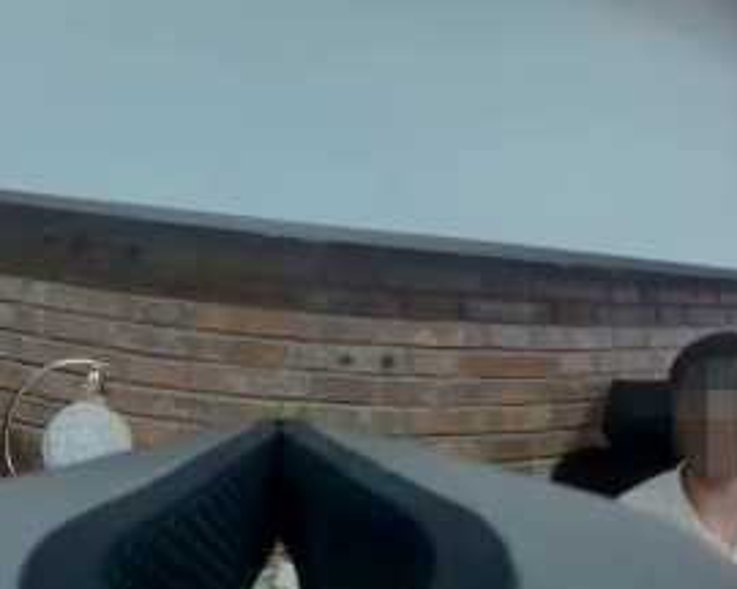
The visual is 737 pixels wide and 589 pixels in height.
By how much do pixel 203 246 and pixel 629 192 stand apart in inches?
39.33

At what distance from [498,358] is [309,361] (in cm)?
41.2

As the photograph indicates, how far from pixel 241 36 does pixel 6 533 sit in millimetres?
913

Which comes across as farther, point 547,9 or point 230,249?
point 547,9

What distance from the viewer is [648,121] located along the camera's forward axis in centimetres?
101.7

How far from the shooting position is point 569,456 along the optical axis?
90.9cm

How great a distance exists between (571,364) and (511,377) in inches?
6.79

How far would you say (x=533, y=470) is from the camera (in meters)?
0.902

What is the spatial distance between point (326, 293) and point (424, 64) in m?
0.552

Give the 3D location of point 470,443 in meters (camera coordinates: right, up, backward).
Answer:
(0.217, -0.313, -0.874)

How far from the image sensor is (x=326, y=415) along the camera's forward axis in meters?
0.803

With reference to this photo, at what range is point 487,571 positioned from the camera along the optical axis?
5.9 cm

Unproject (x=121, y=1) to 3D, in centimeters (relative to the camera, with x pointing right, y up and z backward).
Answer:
(-53.6, 64.6, -65.8)

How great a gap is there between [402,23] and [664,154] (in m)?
0.804

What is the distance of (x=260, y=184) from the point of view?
689 mm

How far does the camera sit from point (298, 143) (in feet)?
2.366

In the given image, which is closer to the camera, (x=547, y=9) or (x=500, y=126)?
(x=500, y=126)

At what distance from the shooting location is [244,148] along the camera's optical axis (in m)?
0.690

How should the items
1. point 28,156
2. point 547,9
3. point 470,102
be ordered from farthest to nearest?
point 547,9 > point 470,102 > point 28,156

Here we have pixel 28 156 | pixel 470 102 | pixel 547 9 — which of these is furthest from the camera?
pixel 547 9

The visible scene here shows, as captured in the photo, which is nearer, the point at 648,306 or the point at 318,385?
the point at 318,385

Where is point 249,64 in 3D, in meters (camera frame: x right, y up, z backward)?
(-0.230, 0.464, -0.718)

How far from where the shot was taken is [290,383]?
2.604 ft
